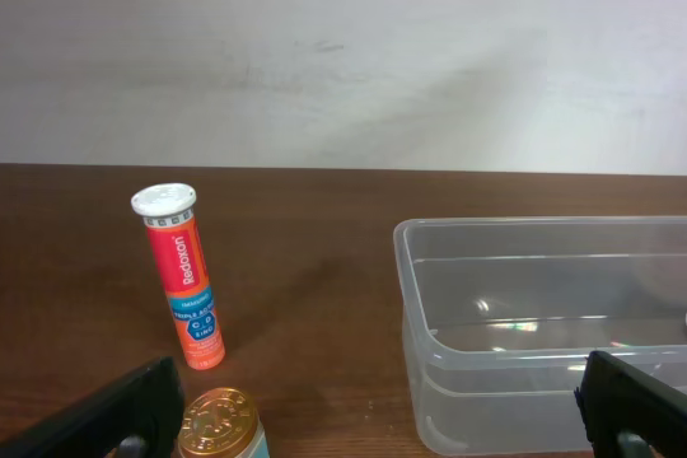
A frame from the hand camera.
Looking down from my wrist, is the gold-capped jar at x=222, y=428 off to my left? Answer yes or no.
Yes
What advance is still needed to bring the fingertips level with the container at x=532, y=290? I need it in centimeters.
21.3 cm
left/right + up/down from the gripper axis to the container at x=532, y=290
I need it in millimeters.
Right: 121 mm; down: 122 mm
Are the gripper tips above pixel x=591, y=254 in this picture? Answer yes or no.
No
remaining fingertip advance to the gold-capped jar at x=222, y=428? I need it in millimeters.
71 mm
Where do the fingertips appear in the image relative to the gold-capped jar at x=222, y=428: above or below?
Above
